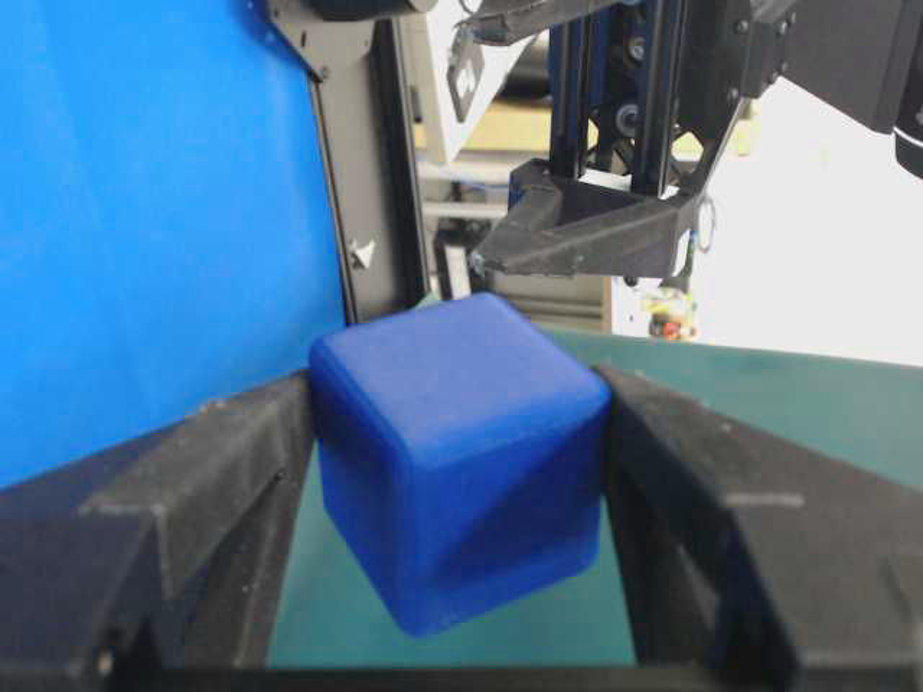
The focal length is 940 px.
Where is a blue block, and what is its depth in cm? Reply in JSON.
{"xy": [459, 424], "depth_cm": 13.9}
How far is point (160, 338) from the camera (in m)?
0.542
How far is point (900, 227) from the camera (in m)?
3.247
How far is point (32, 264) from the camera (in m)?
0.441
